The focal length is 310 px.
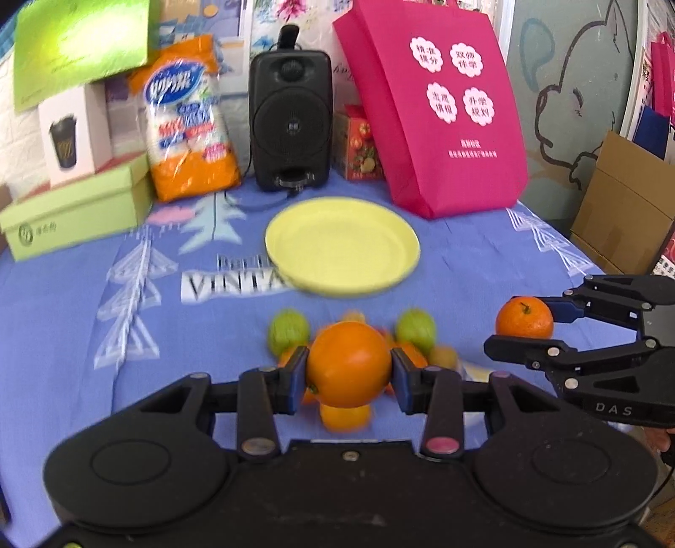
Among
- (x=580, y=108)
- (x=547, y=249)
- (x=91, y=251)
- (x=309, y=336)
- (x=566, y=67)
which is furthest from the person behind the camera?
(x=580, y=108)

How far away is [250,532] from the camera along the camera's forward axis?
0.037 m

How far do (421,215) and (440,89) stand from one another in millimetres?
226

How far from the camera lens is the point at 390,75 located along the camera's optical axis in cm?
39.0

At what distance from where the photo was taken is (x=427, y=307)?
0.322 m

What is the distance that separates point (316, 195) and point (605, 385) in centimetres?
45.2

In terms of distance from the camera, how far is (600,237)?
88.7 centimetres

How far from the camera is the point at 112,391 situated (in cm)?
19.7

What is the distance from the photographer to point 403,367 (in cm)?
12.1

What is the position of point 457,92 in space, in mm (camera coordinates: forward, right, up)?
(457, 187, 325)

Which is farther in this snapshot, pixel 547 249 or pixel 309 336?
pixel 547 249

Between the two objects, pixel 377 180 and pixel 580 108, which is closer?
pixel 377 180

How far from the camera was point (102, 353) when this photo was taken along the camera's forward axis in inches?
8.82

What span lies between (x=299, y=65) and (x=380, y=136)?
0.168 m

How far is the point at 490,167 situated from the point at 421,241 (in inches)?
8.88

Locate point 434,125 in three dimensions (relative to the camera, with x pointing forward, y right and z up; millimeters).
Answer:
(433, 131, 237)

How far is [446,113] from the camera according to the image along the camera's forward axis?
1.469ft

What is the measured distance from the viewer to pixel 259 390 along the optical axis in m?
0.087

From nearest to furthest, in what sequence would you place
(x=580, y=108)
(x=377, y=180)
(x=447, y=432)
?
(x=447, y=432) < (x=377, y=180) < (x=580, y=108)

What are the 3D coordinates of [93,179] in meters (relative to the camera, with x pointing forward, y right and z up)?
(0.315, -0.357, 0.139)

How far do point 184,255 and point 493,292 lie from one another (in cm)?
37.5

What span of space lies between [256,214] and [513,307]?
35.8cm

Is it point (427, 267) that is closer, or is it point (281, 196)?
point (427, 267)
